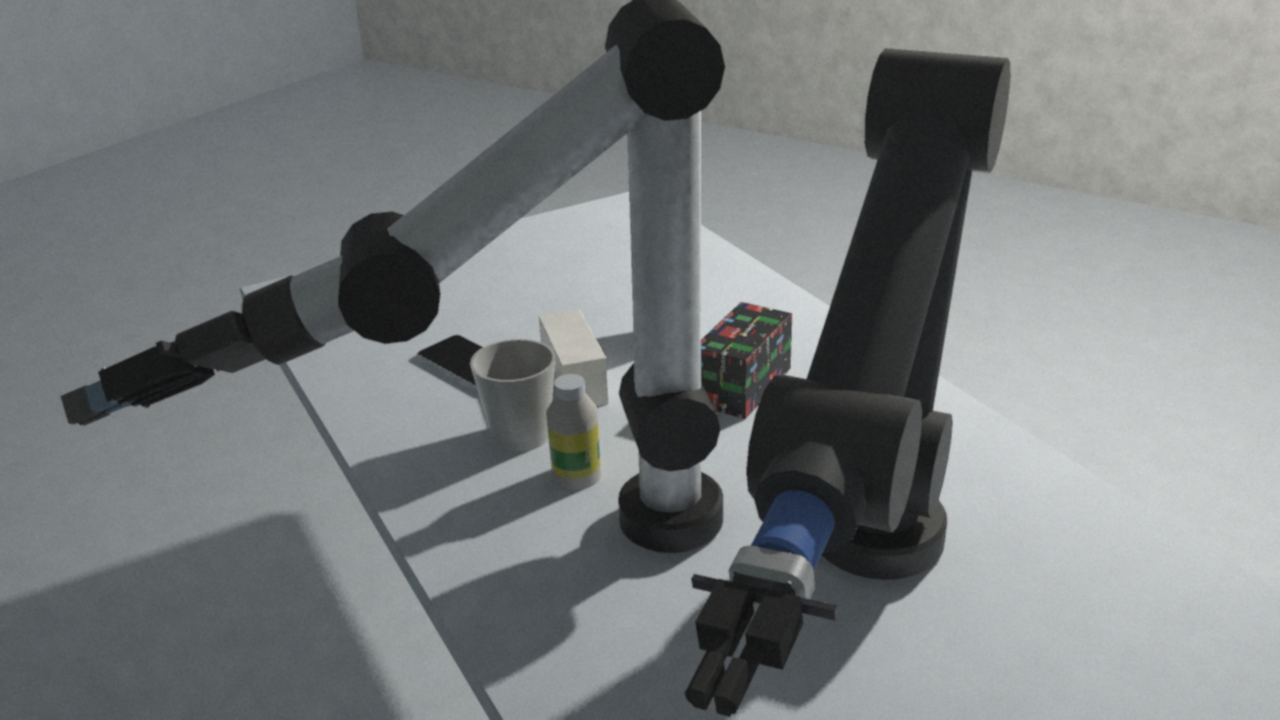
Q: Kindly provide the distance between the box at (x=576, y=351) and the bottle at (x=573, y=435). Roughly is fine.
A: about 0.2 m
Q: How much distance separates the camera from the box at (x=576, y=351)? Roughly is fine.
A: about 1.3 m
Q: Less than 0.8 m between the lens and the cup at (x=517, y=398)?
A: nope
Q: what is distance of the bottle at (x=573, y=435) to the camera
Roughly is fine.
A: about 1.2 m
